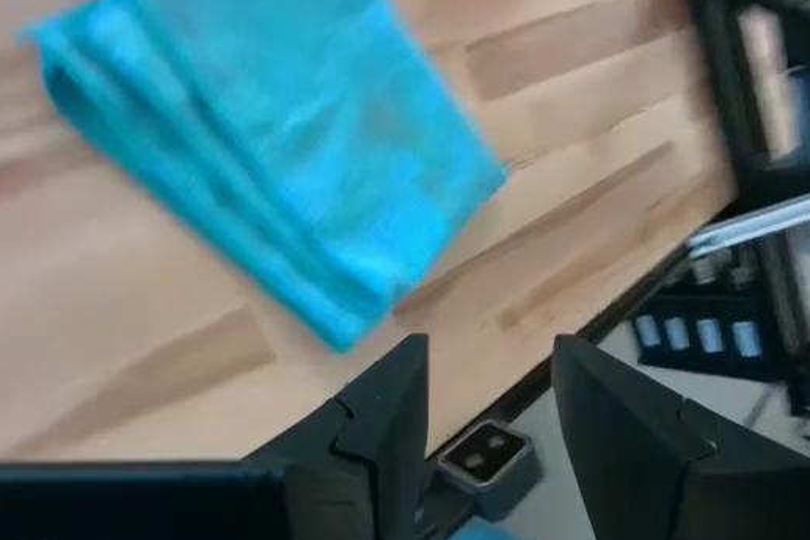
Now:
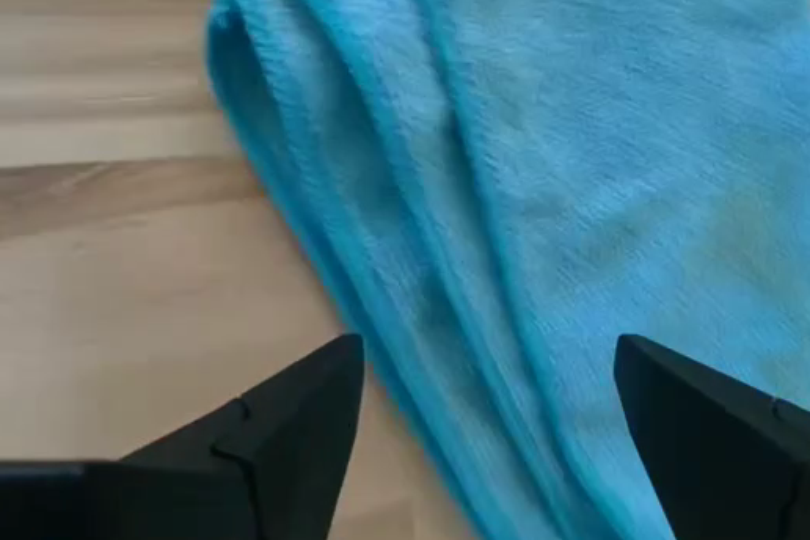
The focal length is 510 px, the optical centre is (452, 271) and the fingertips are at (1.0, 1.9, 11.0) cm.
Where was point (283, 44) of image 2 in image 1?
[86, 75]
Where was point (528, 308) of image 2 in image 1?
[274, 183]
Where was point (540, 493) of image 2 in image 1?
[319, 284]
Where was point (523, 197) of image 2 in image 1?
[250, 126]
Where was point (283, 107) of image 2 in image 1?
[100, 107]
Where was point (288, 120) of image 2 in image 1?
[104, 114]
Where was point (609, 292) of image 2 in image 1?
[317, 164]
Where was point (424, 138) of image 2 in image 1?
[182, 106]
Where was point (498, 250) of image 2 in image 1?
[245, 156]
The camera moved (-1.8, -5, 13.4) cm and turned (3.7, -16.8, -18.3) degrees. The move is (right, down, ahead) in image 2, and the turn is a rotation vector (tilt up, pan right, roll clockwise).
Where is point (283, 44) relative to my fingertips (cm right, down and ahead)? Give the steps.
Same point in image 1: (86, 75)
Lens distortion: too large to triangulate
Estimated depth ≈ 10.9 cm
Right of the camera = (x − centre x) × depth ÷ focal length = (283 − 452) × 10.9 ÷ 510 = -3.6 cm
Down from the camera = (y − centre y) × depth ÷ focal length = (44 − 271) × 10.9 ÷ 510 = -4.9 cm
From the fingertips = (right, down, depth) − fingertips = (-3.6, -4.9, 10.9) − (1.0, 1.9, 11.0) = (-4.6, -6.8, -0.1) cm
If I closed now, would that point be between the fingertips? no
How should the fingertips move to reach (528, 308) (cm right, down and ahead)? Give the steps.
Same point in image 1: (274, 183)
Lens distortion: small
With the camera's turn undone = (274, 183) rotated by (-3.7, 16.8, 18.3) degrees = (458, 194)
Parallax in y = 194 − 308 = -114 px
Pixels from centre = 194 − 271 = -77 px
Depth = (focal length × move down − pixels from centre × move ahead) ÷ parallax = (510 × (-5) − (-77) × 13.4) ÷ (-114) = (-2550 − (-1031.8)) ÷ (-114) = -1518.2 ÷ (-114) = 13.3 cm
Right of the camera = (x − centre x) × depth ÷ focal length = (528 − 452) × 13.3 ÷ 510 = 2.0 cm
Down from the camera = (y − centre y) × depth ÷ focal length = (308 − 271) × 13.3 ÷ 510 = 1.0 cm
From the fingertips = (right, down, depth) − fingertips = (2.0, 1.0, 13.3) − (1.0, 1.9, 11.0) = (1.0, -0.9, 2.3) cm
If I closed now, would that point be between the fingertips? no
